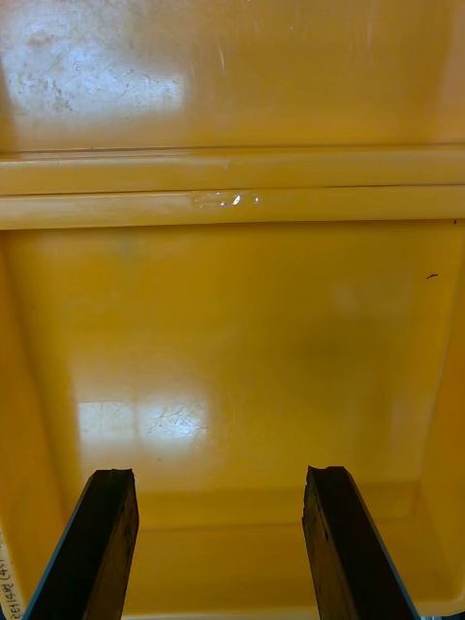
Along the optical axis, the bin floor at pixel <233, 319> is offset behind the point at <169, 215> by 8.7 centimetres.
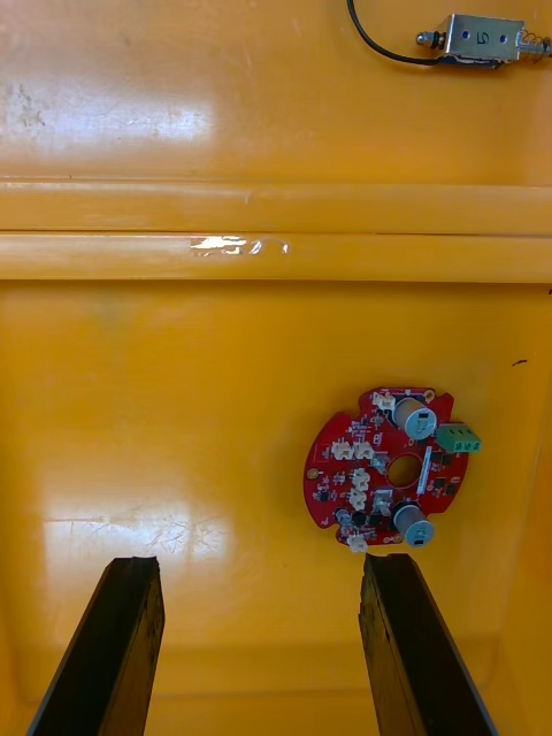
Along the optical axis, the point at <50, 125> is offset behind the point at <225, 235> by 4.7 centimetres.
